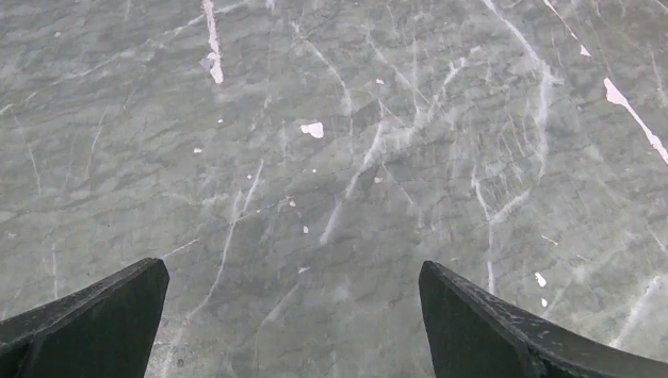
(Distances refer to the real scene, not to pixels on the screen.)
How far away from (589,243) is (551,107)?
3.42 inches

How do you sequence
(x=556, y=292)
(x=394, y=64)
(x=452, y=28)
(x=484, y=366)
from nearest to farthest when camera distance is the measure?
(x=484, y=366)
(x=556, y=292)
(x=394, y=64)
(x=452, y=28)

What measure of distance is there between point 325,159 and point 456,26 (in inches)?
5.42

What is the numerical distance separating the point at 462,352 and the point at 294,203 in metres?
0.13

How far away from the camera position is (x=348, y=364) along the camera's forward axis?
0.19 metres

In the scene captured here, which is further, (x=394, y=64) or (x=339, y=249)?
(x=394, y=64)

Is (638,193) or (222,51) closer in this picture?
(638,193)

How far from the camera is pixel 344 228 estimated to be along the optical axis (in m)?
0.22

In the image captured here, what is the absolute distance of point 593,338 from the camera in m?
0.20

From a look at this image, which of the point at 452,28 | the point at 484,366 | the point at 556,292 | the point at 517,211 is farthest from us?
the point at 452,28

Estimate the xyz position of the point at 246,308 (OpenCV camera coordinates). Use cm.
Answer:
(-3.8, 5.2, 19.7)

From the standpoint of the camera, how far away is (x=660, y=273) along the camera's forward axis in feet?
0.71

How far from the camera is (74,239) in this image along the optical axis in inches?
8.33

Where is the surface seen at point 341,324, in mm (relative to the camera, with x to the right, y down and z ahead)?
(3, 59, 196)

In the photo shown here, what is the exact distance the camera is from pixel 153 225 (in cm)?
21.8

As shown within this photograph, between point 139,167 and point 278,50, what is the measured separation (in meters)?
0.11

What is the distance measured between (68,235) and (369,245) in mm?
144

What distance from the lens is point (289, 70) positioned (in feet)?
0.91

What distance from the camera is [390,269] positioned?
211 millimetres

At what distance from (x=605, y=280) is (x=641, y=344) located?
1.18 inches

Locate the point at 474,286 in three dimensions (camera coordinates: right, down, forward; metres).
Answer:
(0.036, 0.025, 0.118)

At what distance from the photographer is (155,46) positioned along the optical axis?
0.29 m
